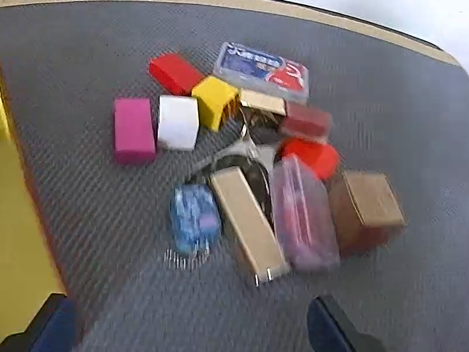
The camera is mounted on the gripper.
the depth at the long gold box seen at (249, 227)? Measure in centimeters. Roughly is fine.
~23 cm.
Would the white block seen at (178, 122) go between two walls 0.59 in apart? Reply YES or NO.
NO.
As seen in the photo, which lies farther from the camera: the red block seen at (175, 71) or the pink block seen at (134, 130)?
The red block.
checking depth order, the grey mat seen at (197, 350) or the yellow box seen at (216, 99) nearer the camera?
The grey mat.
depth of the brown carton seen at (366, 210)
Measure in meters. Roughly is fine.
~0.22 m.
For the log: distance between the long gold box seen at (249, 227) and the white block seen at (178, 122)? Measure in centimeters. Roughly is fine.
~10 cm.
